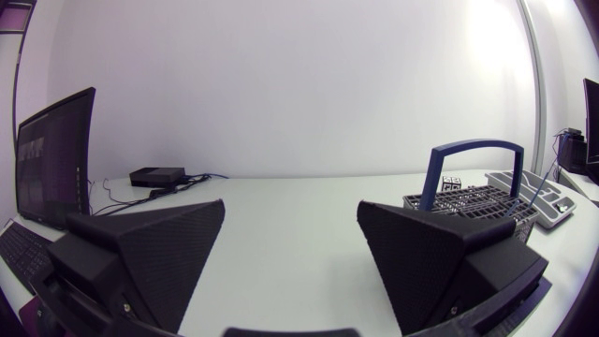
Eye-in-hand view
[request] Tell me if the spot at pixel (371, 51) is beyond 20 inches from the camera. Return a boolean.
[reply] true
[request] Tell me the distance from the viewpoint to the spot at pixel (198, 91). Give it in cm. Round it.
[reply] I'd say 78 centimeters.
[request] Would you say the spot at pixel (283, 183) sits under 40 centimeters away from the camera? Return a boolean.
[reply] false
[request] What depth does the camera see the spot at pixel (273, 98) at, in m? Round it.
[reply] 0.76 meters from the camera.
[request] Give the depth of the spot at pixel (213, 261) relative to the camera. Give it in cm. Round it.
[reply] It's roughly 33 centimeters from the lens.
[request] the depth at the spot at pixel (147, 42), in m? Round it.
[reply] It's about 0.74 meters away.
